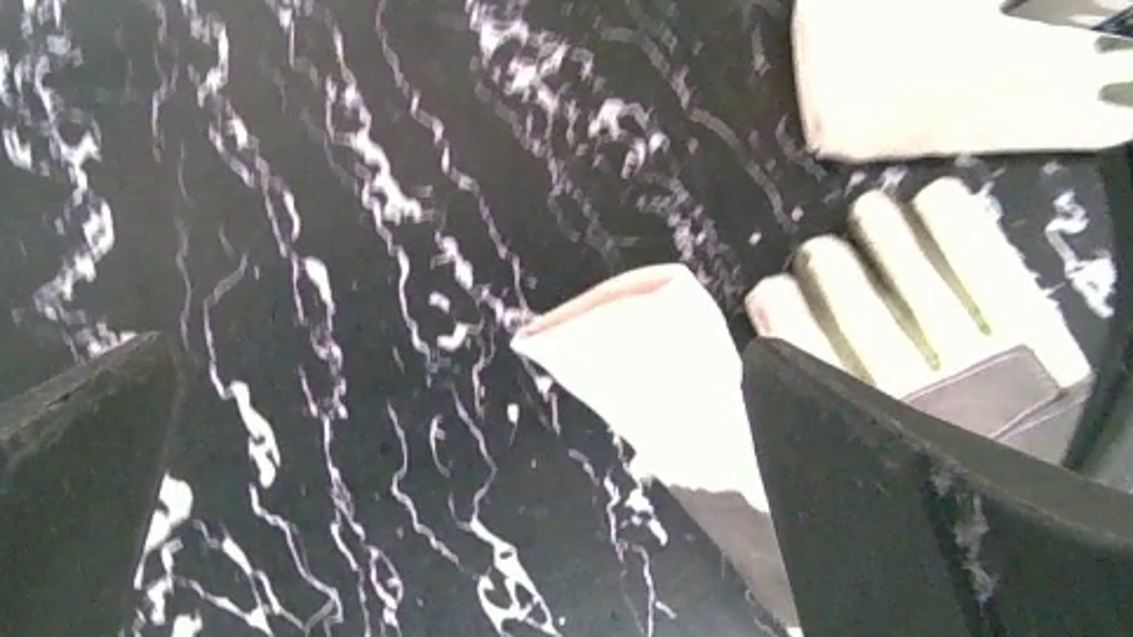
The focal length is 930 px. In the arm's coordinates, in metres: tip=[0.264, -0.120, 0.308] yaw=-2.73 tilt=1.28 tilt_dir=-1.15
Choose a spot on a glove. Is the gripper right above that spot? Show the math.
Glove: pixel (913, 66)
Spot straight below the gripper: (475, 545)
Gap right in the picture ≈ 0.238 m
Gap up in the picture ≈ 0.248 m
Picture right, in the arm's axes = (cos(yaw), sin(yaw)) = (cos(-2.73), sin(-2.73)) = (-0.916, -0.400)
Picture up, in the arm's axes = (-sin(yaw), cos(yaw)) = (0.400, -0.916)
Move = gap right * picture right + gap up * picture up = 0.238 * (-0.916, -0.400) + 0.248 * (0.400, -0.916) = (-0.119, -0.322) m
Target = tip + move = (0.264, -0.120) + (-0.119, -0.322) = (0.145, -0.442) m
Distance to move = sqrt((-0.119)^2 + (-0.322)^2) = 0.343 m
Lined up (within 0.02 m)? 0.343 >= 0.02, so no
